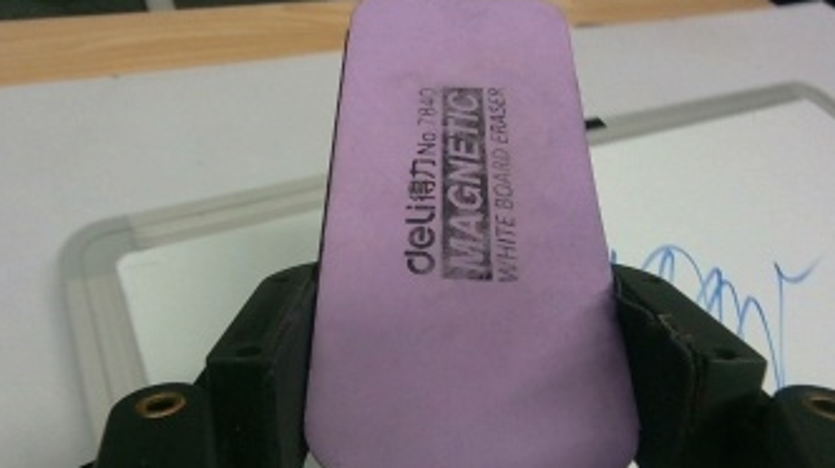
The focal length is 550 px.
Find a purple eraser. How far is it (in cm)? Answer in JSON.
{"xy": [471, 393], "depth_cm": 8.0}
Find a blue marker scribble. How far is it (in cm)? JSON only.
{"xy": [667, 260], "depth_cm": 24.2}
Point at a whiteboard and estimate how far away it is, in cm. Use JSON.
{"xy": [768, 205], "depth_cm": 27.9}
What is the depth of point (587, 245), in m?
0.092
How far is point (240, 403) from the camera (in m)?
0.067
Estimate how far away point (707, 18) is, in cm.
43.5
